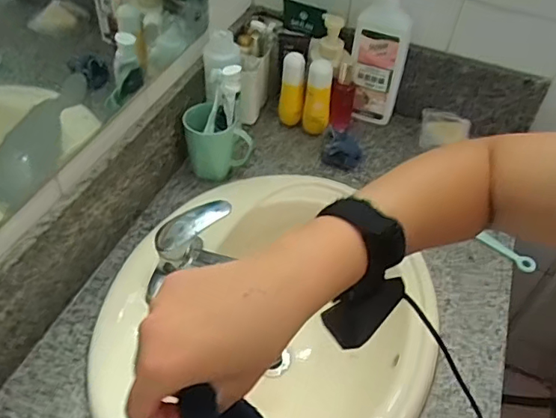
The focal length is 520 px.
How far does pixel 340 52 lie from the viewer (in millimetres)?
899

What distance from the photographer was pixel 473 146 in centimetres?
39.2

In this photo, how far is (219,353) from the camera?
30.1 cm

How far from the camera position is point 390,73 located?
942 millimetres

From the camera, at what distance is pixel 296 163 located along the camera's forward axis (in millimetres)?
928

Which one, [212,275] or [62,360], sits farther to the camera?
[62,360]

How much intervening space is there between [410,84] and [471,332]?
50.7 cm

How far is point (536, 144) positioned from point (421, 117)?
68.3 centimetres

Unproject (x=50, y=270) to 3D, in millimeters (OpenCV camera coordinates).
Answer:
(-283, 76, 670)

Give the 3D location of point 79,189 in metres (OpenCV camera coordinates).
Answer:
(-0.249, -0.025, 0.673)

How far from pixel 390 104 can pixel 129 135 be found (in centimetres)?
51.7

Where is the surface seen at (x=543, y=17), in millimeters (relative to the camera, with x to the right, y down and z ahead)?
(468, -337, 871)

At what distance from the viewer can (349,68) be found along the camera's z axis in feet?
3.017

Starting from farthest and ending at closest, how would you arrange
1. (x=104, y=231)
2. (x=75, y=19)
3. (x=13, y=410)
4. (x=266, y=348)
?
(x=75, y=19), (x=104, y=231), (x=13, y=410), (x=266, y=348)

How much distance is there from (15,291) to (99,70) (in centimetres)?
50.5

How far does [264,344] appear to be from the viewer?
31.0 cm

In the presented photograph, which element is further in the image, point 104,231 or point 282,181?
point 282,181

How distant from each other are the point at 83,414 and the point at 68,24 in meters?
0.868

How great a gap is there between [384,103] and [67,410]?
734mm

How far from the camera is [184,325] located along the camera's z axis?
30.4 centimetres

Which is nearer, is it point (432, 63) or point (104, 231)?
point (104, 231)

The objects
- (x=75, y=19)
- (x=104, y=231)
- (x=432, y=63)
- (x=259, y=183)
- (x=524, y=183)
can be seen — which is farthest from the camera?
(x=75, y=19)

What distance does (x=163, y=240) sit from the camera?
0.705 metres
